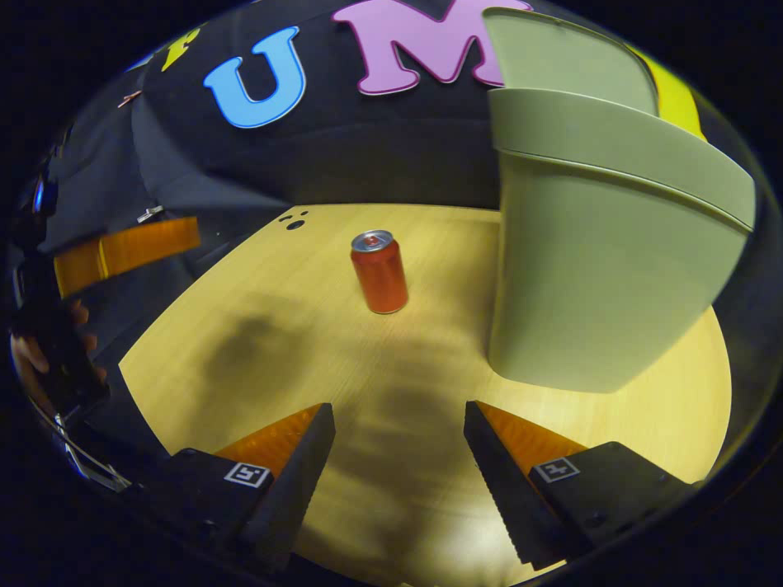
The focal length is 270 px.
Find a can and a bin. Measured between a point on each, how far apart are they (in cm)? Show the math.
Can: at (379, 271), depth ≈ 31.8 cm
Bin: at (601, 265), depth ≈ 11.8 cm
Difference in the image plane ≈ 13.7 cm
Depth difference = 31.8 - 11.8 = 20.0 cm
Distance = √(difference in the image plane² + depth difference²) = √(13.7² + 20.0²) = 24.2 cm
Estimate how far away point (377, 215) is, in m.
0.622
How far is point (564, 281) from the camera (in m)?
0.140
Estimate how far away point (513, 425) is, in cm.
10.6
